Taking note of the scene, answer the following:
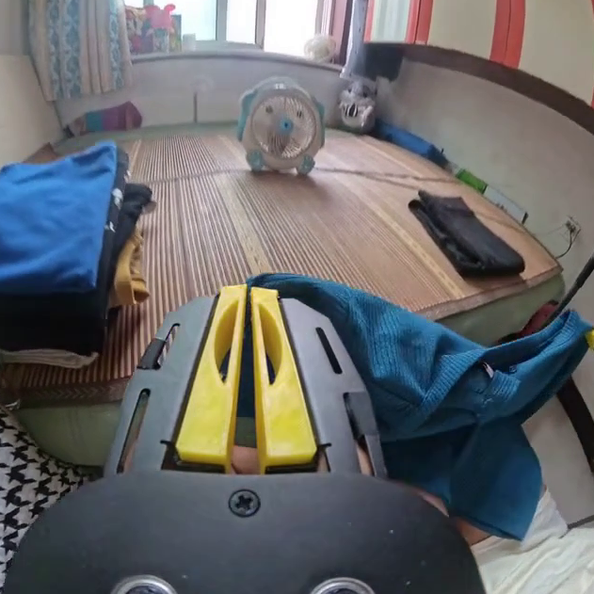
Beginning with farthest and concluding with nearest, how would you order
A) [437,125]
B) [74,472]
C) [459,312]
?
[437,125] → [459,312] → [74,472]

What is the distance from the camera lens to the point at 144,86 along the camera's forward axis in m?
1.147

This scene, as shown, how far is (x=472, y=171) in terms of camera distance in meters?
1.445

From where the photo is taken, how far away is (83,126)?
3.613ft

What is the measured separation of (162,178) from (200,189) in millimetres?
190

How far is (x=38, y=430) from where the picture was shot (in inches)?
8.49

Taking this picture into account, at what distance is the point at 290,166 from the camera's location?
883 mm

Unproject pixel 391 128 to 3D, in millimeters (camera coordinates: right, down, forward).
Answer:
(739, -1222, 1692)

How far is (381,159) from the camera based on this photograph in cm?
129.5

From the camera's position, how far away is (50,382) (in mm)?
260

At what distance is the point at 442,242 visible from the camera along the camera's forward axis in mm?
703

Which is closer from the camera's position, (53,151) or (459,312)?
(459,312)

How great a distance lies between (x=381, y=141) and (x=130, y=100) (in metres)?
1.686

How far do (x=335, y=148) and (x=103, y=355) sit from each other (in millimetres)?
1424

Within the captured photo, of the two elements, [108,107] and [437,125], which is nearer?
[108,107]

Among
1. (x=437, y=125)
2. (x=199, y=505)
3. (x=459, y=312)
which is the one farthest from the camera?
(x=437, y=125)

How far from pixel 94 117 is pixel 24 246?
170.7 cm

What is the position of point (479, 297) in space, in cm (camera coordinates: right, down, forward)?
(46.5, 0.1, 59.5)

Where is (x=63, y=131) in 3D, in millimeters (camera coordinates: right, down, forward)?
(-1430, -1099, 1045)

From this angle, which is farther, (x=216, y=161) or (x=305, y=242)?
(x=216, y=161)

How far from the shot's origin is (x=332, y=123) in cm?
180.7

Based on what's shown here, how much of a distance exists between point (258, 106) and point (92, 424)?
963mm

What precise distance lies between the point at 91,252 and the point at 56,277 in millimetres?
47
